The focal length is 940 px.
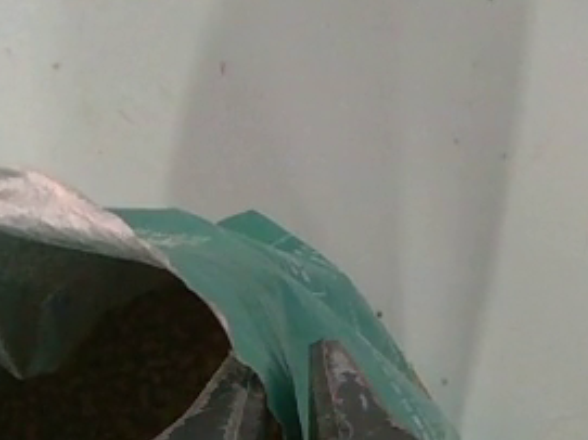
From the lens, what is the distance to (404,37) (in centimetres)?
58.0

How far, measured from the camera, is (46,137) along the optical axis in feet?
1.87

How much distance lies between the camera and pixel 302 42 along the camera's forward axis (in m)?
0.58

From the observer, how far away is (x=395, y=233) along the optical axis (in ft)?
1.76

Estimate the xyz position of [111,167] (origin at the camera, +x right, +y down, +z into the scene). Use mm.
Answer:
(-109, -31, 561)

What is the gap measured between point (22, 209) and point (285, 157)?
42.5 cm

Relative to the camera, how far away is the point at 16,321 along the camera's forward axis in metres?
0.17

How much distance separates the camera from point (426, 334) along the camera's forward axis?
0.52m

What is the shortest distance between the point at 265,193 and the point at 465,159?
0.390 ft

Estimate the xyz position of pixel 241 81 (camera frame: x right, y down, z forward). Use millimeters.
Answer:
(-32, -85, 576)

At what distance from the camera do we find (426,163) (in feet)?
1.80

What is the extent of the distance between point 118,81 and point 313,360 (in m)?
0.47

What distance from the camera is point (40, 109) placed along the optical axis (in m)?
0.58

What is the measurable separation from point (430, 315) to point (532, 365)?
61 millimetres

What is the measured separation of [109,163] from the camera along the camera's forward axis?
562 mm

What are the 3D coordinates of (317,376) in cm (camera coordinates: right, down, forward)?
(0.3, 2.1, 12.6)
